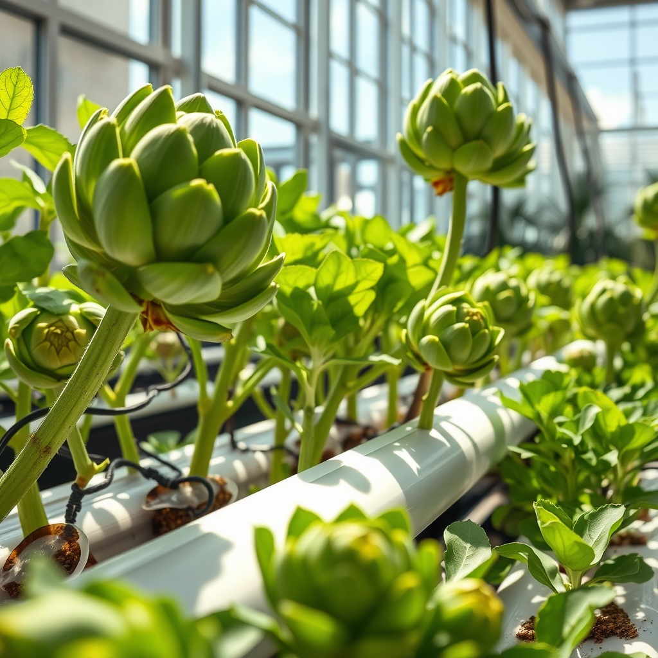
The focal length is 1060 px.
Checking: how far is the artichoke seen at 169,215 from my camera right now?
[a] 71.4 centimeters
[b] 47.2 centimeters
[b] 47.2 centimeters
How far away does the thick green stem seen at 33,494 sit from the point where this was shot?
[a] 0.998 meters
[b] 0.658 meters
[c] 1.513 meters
[b] 0.658 meters
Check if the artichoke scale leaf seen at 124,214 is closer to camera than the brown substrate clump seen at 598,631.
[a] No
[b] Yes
[b] Yes
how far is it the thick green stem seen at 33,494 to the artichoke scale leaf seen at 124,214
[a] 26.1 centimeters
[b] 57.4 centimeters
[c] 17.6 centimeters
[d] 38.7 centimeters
[a] 26.1 centimeters
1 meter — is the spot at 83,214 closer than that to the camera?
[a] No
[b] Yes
[b] Yes
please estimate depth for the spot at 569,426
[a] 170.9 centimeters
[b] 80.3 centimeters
[b] 80.3 centimeters
